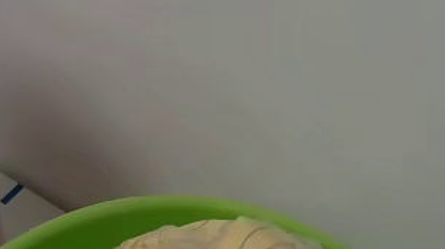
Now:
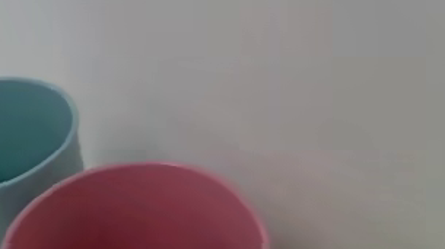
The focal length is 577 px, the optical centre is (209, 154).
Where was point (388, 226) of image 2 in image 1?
[208, 74]
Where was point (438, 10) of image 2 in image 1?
out of view
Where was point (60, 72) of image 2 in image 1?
out of view
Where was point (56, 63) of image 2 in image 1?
out of view
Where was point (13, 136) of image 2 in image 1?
out of view
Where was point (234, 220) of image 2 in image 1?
out of view
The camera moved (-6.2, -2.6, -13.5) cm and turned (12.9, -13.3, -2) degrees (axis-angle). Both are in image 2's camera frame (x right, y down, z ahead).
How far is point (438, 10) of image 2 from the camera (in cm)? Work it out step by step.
Match in image 1: out of view, so can't triangulate
Depth ≈ 30.3 cm
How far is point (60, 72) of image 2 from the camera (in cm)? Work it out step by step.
Match in image 1: out of view, so can't triangulate
Depth ≈ 60.7 cm
